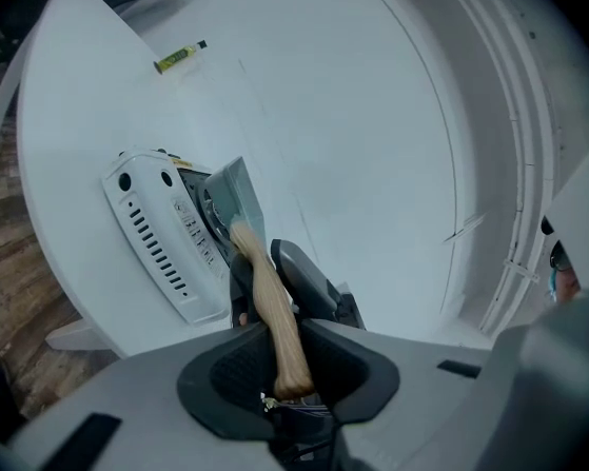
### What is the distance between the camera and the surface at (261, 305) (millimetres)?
Around 92 mm.

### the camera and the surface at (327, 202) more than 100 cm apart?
No.

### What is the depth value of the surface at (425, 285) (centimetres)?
Around 101.6 cm.

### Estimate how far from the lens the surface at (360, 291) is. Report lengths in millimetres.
Around 894 mm.

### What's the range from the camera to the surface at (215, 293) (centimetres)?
Around 20.9 cm.

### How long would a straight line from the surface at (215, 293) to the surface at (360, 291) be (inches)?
Around 35.1 in.

